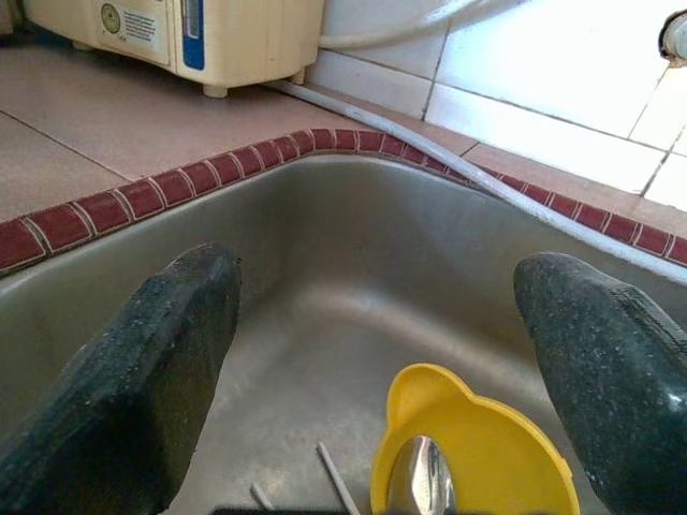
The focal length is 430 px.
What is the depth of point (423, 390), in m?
0.248
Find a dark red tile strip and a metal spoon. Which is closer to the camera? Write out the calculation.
Dark red tile strip: pixel (34, 236), depth ~ 16.8 cm
Metal spoon: pixel (421, 485), depth ~ 23.6 cm
Comparison: 16.8 < 23.6
Answer: dark red tile strip
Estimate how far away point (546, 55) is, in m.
0.329
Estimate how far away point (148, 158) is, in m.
0.239
